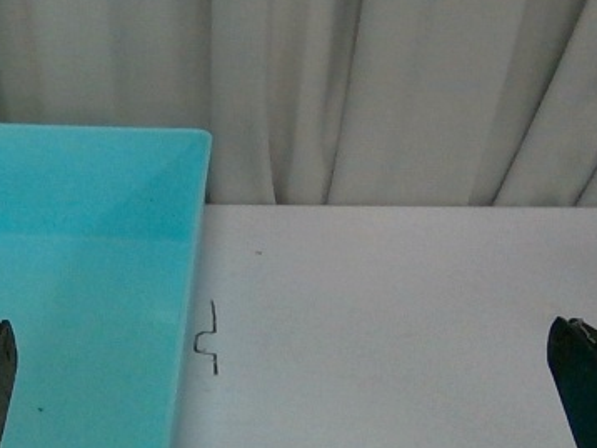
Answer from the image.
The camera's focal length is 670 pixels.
Prompt: Is the spot at pixel (172, 105) less than 20 centimetres out from the lens? Return a boolean.
Response: false

Prompt: Please tell me the depth of the spot at pixel (324, 130) as seen from the camera.
Response: The camera sees the spot at pixel (324, 130) at a depth of 57.2 centimetres.

Prompt: which one is more distant the spot at pixel (547, 224) or the spot at pixel (75, 295)
Response: Of the pair the spot at pixel (547, 224) and the spot at pixel (75, 295), the one farther out is the spot at pixel (547, 224).

Prompt: How far does the camera sit from the spot at pixel (532, 200)?
Response: Relative to the camera, the spot at pixel (532, 200) sits at a depth of 64.4 centimetres.

Prompt: The spot at pixel (122, 443) is less than 64 centimetres from camera, true? Return a boolean.
Response: true

Prompt: What's the range from the camera to the spot at pixel (34, 305)?
Response: The spot at pixel (34, 305) is at a depth of 47.0 centimetres.

